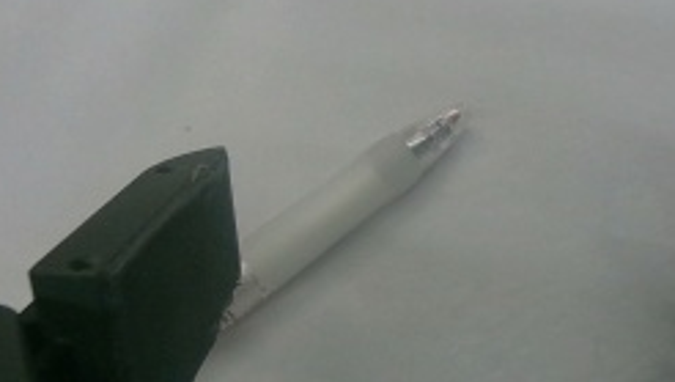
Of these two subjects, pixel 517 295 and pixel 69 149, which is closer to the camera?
pixel 517 295

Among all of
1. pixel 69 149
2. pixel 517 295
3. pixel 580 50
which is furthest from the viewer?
pixel 69 149

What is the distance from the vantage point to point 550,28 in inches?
5.33

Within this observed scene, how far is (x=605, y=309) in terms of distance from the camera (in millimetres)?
105

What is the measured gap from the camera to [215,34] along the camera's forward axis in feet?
0.52

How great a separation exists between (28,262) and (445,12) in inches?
4.36

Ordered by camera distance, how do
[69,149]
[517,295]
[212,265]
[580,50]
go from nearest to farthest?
1. [212,265]
2. [517,295]
3. [580,50]
4. [69,149]

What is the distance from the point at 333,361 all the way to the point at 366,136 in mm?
49

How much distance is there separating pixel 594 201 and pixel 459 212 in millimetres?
27

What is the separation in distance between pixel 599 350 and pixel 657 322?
0.01 metres

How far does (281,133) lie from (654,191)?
0.08 metres

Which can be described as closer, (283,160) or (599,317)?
(599,317)

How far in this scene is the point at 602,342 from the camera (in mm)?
103

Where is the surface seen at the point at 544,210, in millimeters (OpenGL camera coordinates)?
(42, -4, -116)

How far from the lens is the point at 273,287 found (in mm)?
123

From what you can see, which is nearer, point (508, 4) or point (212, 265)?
point (212, 265)

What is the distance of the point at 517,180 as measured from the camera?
0.12m

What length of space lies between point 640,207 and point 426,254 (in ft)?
0.14

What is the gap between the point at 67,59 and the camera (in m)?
0.17

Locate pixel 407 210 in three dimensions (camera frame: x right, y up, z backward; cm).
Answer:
(1.5, -0.4, -12.4)

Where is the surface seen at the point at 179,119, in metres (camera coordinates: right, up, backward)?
(-0.037, 0.017, -0.149)

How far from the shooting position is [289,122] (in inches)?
5.56

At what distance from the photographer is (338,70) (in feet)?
0.47
